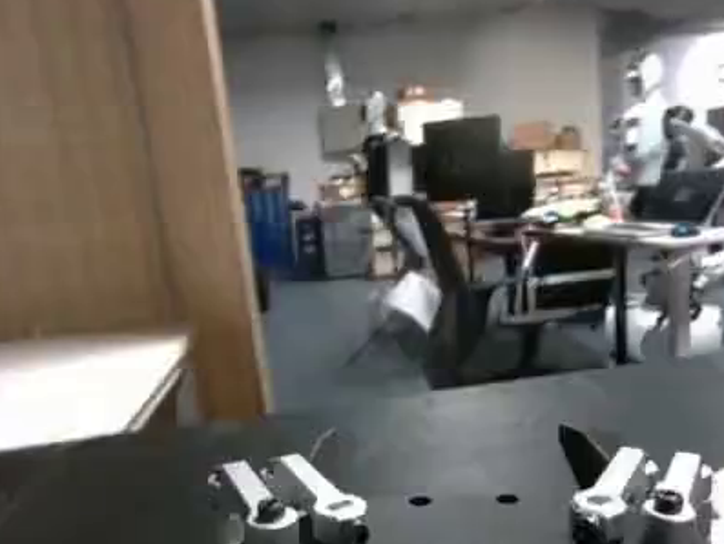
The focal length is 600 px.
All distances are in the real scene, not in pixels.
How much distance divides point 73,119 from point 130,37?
0.699ft

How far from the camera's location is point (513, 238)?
2385 mm

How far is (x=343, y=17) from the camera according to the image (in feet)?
21.89

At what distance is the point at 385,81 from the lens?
6.65 metres

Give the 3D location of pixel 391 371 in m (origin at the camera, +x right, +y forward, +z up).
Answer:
(0.172, 3.361, -0.559)

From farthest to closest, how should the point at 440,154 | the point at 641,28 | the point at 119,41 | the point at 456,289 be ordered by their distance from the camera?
the point at 641,28, the point at 440,154, the point at 456,289, the point at 119,41

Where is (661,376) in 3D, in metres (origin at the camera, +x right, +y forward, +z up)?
(0.329, 0.626, -0.115)

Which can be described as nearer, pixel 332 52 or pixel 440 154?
pixel 440 154

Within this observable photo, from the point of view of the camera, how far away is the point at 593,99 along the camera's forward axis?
6.17 metres

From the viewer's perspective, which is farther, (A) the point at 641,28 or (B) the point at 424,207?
(A) the point at 641,28

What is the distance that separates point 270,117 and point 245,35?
2.956 ft

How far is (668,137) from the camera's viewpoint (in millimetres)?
2762

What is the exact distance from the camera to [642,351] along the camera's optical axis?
281.9cm

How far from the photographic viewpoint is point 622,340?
104.71 inches

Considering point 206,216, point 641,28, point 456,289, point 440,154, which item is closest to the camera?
point 206,216

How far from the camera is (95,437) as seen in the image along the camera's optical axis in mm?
665

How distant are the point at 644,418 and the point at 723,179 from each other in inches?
62.21

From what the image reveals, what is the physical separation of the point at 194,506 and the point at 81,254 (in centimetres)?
105.5

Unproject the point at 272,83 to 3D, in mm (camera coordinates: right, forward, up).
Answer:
(-954, 6818, 2064)

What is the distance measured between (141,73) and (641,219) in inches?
65.10

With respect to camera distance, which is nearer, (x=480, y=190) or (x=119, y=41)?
(x=119, y=41)

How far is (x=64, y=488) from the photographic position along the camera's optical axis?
556 mm

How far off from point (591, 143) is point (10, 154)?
5.91 m
